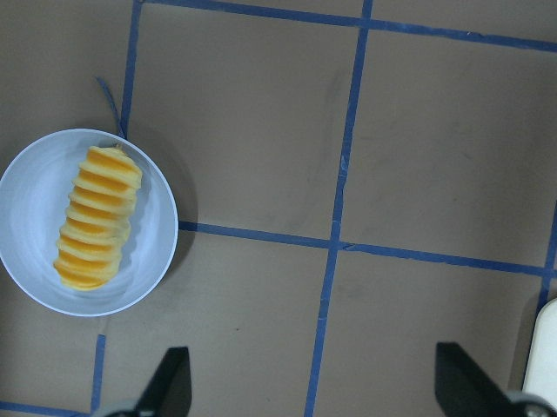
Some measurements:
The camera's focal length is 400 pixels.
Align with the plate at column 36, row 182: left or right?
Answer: Left
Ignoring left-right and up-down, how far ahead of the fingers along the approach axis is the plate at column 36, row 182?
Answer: Approximately 29.0 cm
